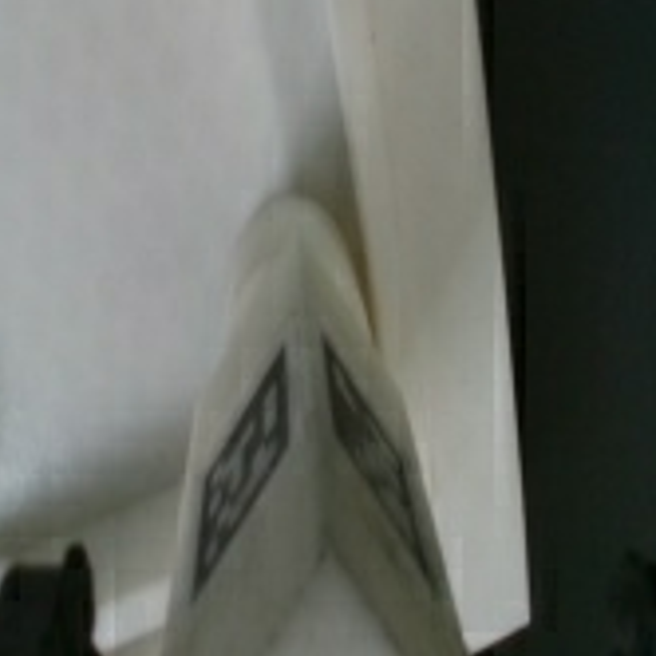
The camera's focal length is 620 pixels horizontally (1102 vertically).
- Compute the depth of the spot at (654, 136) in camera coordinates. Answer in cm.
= 16.3
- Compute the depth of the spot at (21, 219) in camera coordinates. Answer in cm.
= 14.9
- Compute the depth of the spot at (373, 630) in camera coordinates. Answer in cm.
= 6.8
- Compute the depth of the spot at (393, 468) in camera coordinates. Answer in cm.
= 10.1
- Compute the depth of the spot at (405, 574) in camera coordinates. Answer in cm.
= 8.3
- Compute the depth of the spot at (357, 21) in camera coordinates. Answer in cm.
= 12.2
